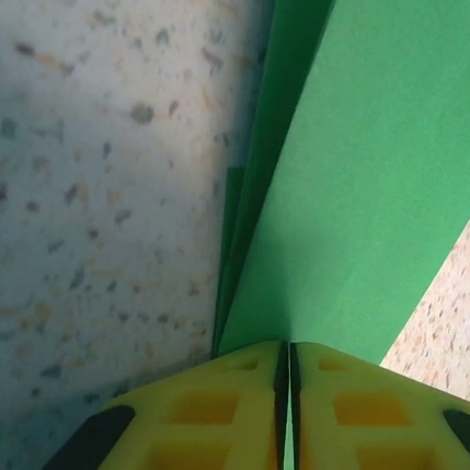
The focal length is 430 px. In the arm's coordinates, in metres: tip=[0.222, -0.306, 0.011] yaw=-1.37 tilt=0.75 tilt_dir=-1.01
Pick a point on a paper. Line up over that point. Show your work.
Paper: pixel (391, 164)
Where the gripper would land: (278, 357)
Error right in the image: about 0.029 m
Error up in the image: about 0.041 m
Image right, in the arm's axes = (cos(yaw), sin(yaw)) = (cos(-1.37), sin(-1.37)) = (0.199, -0.980)
Image up, in the arm's axes = (-sin(yaw), cos(yaw)) = (0.980, 0.199)
Move = error right * image right + error up * image up = 0.029 * (0.199, -0.980) + 0.041 * (0.980, 0.199) = (0.046, -0.020) m
Goal = tip + move = (0.222, -0.306) + (0.046, -0.020) = (0.268, -0.326) m
Distance to move = sqrt(0.046^2 + (-0.020)^2) = 0.050 m
Lined up already (within 0.02 m)? 0.050 >= 0.02, so no
